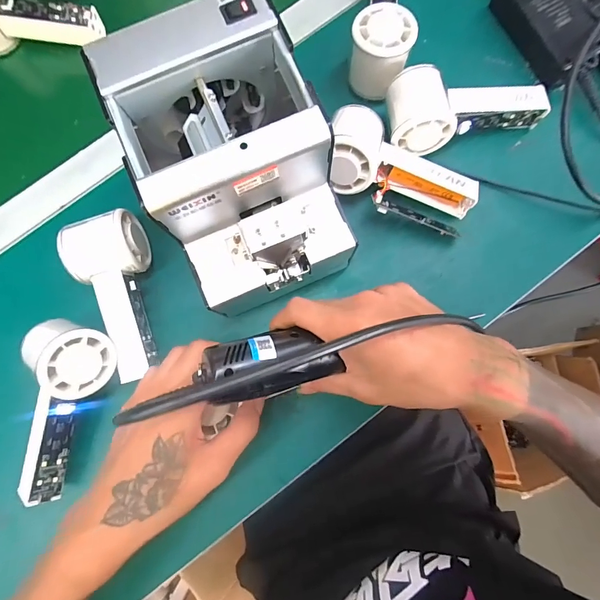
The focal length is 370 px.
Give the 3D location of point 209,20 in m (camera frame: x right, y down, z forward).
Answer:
(-0.057, -0.177, 0.235)

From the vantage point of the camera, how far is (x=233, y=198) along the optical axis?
0.934ft

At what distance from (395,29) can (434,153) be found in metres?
0.113

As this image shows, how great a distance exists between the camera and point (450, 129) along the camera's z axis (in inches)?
13.20

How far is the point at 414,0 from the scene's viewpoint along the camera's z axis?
1.344 feet

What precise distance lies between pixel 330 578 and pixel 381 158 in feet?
1.352

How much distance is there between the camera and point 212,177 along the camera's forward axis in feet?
0.744

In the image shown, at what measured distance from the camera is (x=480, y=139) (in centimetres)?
36.9

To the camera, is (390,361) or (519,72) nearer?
(390,361)

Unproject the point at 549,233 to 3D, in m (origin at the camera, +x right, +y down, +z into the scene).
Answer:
(0.242, -0.064, 0.360)

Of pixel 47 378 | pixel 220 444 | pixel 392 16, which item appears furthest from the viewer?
pixel 392 16

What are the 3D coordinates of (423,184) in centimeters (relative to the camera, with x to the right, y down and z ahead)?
(11.3, -10.5, 34.0)

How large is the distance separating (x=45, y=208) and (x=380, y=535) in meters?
0.497

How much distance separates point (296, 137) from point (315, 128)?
0.013m

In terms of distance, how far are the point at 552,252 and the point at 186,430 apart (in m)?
0.359

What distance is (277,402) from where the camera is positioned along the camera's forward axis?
345 millimetres

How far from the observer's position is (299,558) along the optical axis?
411mm

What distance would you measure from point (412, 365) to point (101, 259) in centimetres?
28.3

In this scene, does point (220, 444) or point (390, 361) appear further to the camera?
point (220, 444)

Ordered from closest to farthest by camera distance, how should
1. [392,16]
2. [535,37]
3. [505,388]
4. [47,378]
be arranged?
[505,388], [47,378], [392,16], [535,37]

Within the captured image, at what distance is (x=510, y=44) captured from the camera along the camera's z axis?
0.388 m

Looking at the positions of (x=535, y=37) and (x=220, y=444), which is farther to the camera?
(x=535, y=37)

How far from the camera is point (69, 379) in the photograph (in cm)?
29.8
